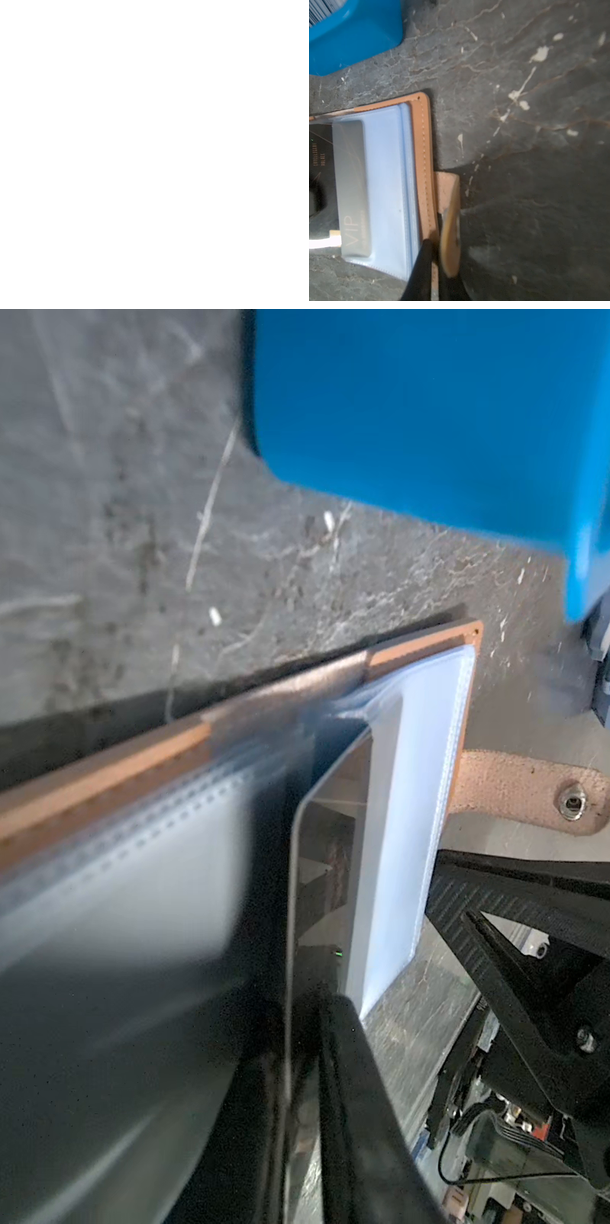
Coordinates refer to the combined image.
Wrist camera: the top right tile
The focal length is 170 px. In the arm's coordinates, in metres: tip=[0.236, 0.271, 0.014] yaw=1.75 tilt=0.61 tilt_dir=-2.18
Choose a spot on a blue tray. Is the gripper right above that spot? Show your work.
Blue tray: at (335, 44)
Spot straight below the gripper: (437, 242)
Offset right in the picture ≈ -0.043 m
Offset up in the picture ≈ 0.101 m
Picture right, in the arm's axes = (cos(yaw), sin(yaw)) = (cos(1.75), sin(1.75)) = (-0.178, 0.984)
Picture up, in the arm's axes = (-sin(yaw), cos(yaw)) = (-0.984, -0.178)
Move = offset right × picture right + offset up × picture up = -0.043 × (-0.178, 0.984) + 0.101 × (-0.984, -0.178) = (-0.092, -0.060) m
Goal = tip + move = (0.236, 0.271) + (-0.092, -0.060) = (0.144, 0.211) m
Length of the move = √((-0.092)² + (-0.060)²) = 0.110 m
Lined up (within 0.02 m)? 0.110 ≥ 0.02, so no
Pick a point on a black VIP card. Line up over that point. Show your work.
Black VIP card: at (314, 156)
Spot straight below the gripper: (437, 242)
Offset right in the picture ≈ -0.092 m
Offset up in the picture ≈ 0.046 m
Picture right, in the arm's axes = (cos(yaw), sin(yaw)) = (cos(1.75), sin(1.75)) = (-0.178, 0.984)
Picture up, in the arm's axes = (-sin(yaw), cos(yaw)) = (-0.984, -0.178)
Move = offset right × picture right + offset up × picture up = -0.092 × (-0.178, 0.984) + 0.046 × (-0.984, -0.178) = (-0.029, -0.099) m
Goal = tip + move = (0.236, 0.271) + (-0.029, -0.099) = (0.207, 0.172) m
Length of the move = √((-0.029)² + (-0.099)²) = 0.103 m
Lined up to begin with (within 0.02 m)? 0.103 ≥ 0.02, so no
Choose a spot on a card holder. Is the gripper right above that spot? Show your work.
Card holder: at (424, 135)
Spot straight below the gripper: (437, 242)
Offset right in the picture ≈ -0.005 m
Offset up in the picture ≈ 0.058 m
Picture right, in the arm's axes = (cos(yaw), sin(yaw)) = (cos(1.75), sin(1.75)) = (-0.178, 0.984)
Picture up, in the arm's axes = (-sin(yaw), cos(yaw)) = (-0.984, -0.178)
Move = offset right × picture right + offset up × picture up = -0.005 × (-0.178, 0.984) + 0.058 × (-0.984, -0.178) = (-0.056, -0.015) m
Goal = tip + move = (0.236, 0.271) + (-0.056, -0.015) = (0.180, 0.256) m
Length of the move = √((-0.056)² + (-0.015)²) = 0.058 m
Lined up (within 0.02 m)? 0.058 ≥ 0.02, so no
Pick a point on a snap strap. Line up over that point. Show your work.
Snap strap: at (447, 182)
Spot straight below the gripper: (437, 242)
Offset right in the picture ≈ 0.007 m
Offset up in the picture ≈ 0.035 m
Picture right, in the arm's axes = (cos(yaw), sin(yaw)) = (cos(1.75), sin(1.75)) = (-0.178, 0.984)
Picture up, in the arm's axes = (-sin(yaw), cos(yaw)) = (-0.984, -0.178)
Move = offset right × picture right + offset up × picture up = 0.007 × (-0.178, 0.984) + 0.035 × (-0.984, -0.178) = (-0.036, 0.001) m
Goal = tip + move = (0.236, 0.271) + (-0.036, 0.001) = (0.200, 0.272) m
Length of the move = √((-0.036)² + 0.001²) = 0.036 m
Lined up to begin with (within 0.02 m)? 0.036 ≥ 0.02, so no
